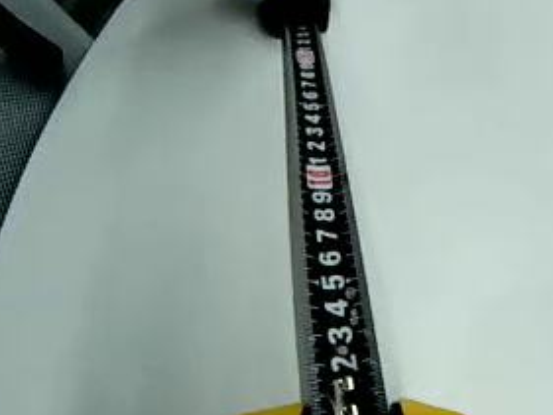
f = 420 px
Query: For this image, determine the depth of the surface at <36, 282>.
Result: 19.0 cm
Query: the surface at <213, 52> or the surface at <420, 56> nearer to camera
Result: the surface at <420, 56>
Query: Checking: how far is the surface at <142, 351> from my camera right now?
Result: 15.7 cm
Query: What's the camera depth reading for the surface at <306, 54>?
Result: 23.8 cm
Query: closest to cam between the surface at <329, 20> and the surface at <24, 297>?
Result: the surface at <24, 297>
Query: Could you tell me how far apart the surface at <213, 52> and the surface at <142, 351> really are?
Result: 21.2 cm
